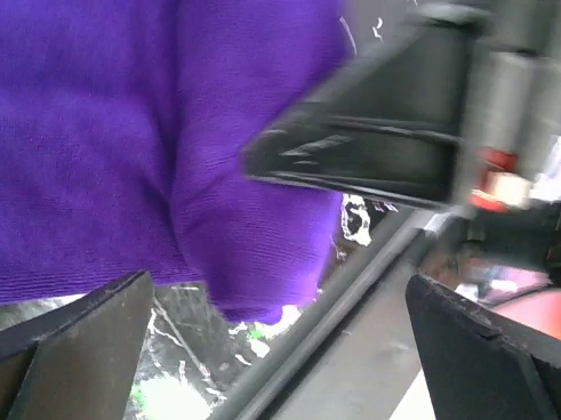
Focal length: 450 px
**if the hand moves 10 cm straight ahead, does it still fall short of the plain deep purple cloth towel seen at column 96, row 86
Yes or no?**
No.

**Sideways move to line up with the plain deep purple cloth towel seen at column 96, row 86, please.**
Roughly 2.8 in to the left for the plain deep purple cloth towel seen at column 96, row 86.

